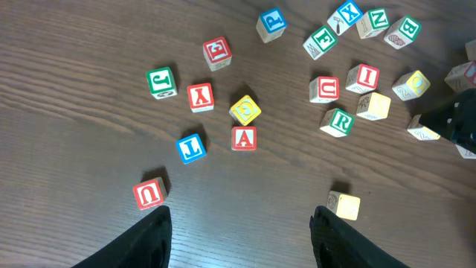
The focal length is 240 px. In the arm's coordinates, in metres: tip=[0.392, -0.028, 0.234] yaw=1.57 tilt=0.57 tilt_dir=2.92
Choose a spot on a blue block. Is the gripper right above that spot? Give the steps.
Blue block: pixel (190, 148)
Going straight down, the gripper lands at: (214, 175)
Gap right in the picture ~ -0.031 m
Gap up in the picture ~ 0.035 m
Picture right, in the arm's axes = (cos(yaw), sin(yaw)) = (cos(1.57), sin(1.57)) = (0.001, 1.000)
Picture up, in the arm's axes = (-sin(yaw), cos(yaw)) = (-1.000, 0.001)
Move = gap right * picture right + gap up * picture up = -0.031 * (0.001, 1.000) + 0.035 * (-1.000, 0.001) = (-0.035, -0.031) m
Target = tip + move = (0.392, -0.028) + (-0.035, -0.031) = (0.357, -0.059) m
Distance to move = sqrt((-0.035)**2 + (-0.031)**2) = 0.047 m
Lined up (within 0.02 m)? 0.047 >= 0.02, so no
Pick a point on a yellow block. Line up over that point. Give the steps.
Yellow block: pixel (245, 111)
Going straight down, the gripper lands at: (214, 175)
Gap right in the picture ~ 0.038 m
Gap up in the picture ~ 0.084 m
Picture right, in the arm's axes = (cos(yaw), sin(yaw)) = (cos(1.57), sin(1.57)) = (0.001, 1.000)
Picture up, in the arm's axes = (-sin(yaw), cos(yaw)) = (-1.000, 0.001)
Move = gap right * picture right + gap up * picture up = 0.038 * (0.001, 1.000) + 0.084 * (-1.000, 0.001) = (-0.084, 0.038) m
Target = tip + move = (0.392, -0.028) + (-0.084, 0.038) = (0.308, 0.010) m
Distance to move = sqrt((-0.084)**2 + 0.038**2) = 0.092 m
Lined up to begin with (within 0.02 m)? 0.092 >= 0.02, so no
